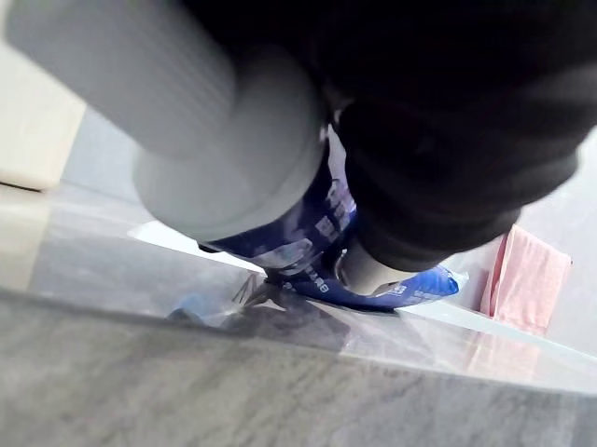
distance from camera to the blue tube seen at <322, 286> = 11.3 centimetres
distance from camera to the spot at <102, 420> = 4.1 centimetres
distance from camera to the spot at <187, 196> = 6.3 centimetres
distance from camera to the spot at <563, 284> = 80.2 centimetres
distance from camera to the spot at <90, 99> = 4.6 centimetres
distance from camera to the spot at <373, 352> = 6.2 centimetres
